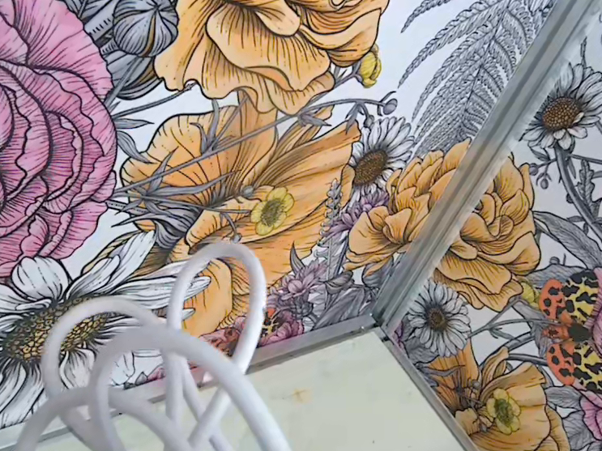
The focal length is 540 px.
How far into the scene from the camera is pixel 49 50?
0.384 m

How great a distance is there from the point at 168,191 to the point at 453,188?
1.549 feet

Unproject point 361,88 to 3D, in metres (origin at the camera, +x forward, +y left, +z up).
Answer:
(0.590, -0.065, 0.138)

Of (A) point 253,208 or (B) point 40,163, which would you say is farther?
(A) point 253,208

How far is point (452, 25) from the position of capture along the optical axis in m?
0.605

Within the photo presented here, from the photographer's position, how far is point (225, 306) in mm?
706

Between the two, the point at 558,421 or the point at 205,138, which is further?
the point at 558,421

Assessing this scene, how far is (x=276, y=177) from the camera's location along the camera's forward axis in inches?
23.65

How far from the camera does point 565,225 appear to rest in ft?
2.416

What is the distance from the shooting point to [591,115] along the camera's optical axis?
69.7 cm

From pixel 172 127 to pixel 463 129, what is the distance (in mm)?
435

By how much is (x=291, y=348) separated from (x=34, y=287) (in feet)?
1.418

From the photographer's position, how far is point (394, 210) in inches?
31.18

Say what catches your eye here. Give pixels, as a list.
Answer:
- tangled white cable (132, 406)

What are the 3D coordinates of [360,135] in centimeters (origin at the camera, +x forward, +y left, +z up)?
(63.6, -6.8, 9.8)

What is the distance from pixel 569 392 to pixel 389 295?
0.314m

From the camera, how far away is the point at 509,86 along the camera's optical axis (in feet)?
2.437

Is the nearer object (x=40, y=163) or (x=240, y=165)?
(x=40, y=163)
